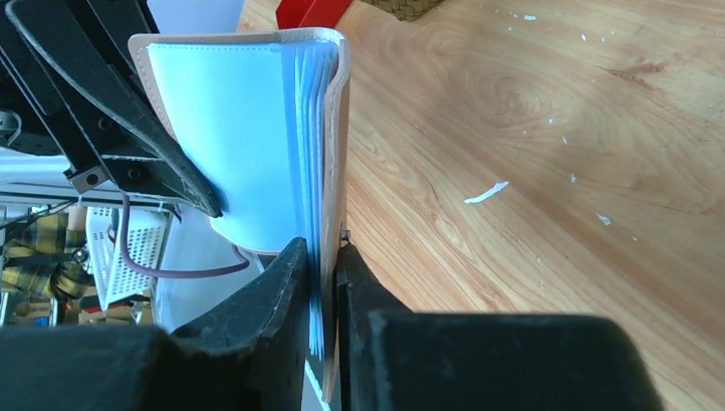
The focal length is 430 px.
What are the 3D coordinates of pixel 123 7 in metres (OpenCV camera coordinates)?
(-0.111, -0.092, 0.191)

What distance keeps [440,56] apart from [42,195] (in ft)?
2.363

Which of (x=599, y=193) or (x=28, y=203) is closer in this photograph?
(x=599, y=193)

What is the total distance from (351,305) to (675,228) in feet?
0.563

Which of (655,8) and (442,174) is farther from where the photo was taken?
(442,174)

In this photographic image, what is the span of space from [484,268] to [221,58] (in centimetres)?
19.5

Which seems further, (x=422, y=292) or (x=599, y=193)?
(x=422, y=292)

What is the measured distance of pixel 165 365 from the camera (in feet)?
0.130

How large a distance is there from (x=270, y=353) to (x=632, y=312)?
0.190 m

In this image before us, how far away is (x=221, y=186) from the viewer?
0.598 feet

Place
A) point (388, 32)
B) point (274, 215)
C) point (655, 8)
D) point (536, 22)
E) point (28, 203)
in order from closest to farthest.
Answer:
1. point (274, 215)
2. point (655, 8)
3. point (536, 22)
4. point (388, 32)
5. point (28, 203)

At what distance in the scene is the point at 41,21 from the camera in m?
0.174

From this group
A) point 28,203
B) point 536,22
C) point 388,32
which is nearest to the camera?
point 536,22

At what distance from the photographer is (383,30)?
0.365 m

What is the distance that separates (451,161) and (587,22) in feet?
0.361

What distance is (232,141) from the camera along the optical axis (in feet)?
0.540

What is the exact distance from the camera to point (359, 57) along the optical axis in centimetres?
38.8

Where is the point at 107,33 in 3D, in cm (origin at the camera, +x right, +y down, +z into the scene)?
(-11.6, -7.8, 18.8)

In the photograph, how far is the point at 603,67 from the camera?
0.219 meters

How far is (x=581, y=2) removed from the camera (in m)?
0.230

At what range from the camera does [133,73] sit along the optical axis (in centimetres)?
19.2

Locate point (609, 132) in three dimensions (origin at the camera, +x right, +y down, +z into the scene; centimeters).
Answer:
(12.1, -3.6, 21.5)

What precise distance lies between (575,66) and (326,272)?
0.620 ft
